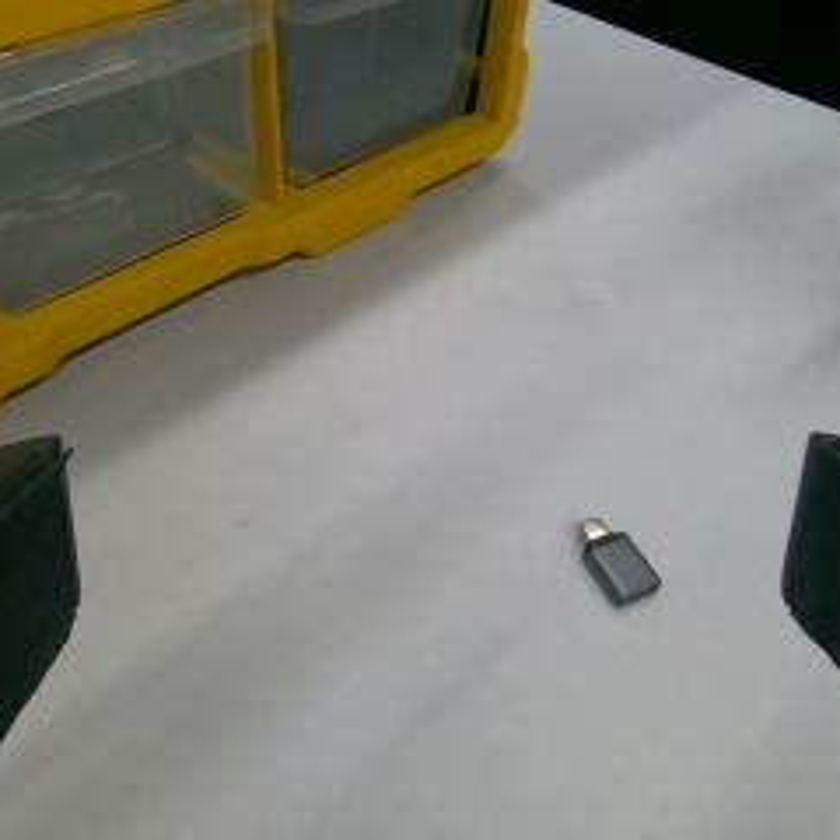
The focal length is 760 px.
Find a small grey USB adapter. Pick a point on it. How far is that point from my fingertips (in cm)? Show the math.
Where the fingertips would meet: at (417, 463), depth ≈ 11.2 cm
Small grey USB adapter: at (628, 579), depth ≈ 21.1 cm
Ahead = object depth - fingertip depth = 21.1 - 11.2 = 9.9 cm
Right of the fingertips ≈ 6.8 cm
Down from the fingertips ≈ 3.8 cm
Distance = √(ahead² + right² + down²) = √(9.9² + 6.8² + 3.8²) = 12.6 cm
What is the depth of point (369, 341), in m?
0.281
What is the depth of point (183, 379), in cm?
26.5
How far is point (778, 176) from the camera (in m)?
0.369
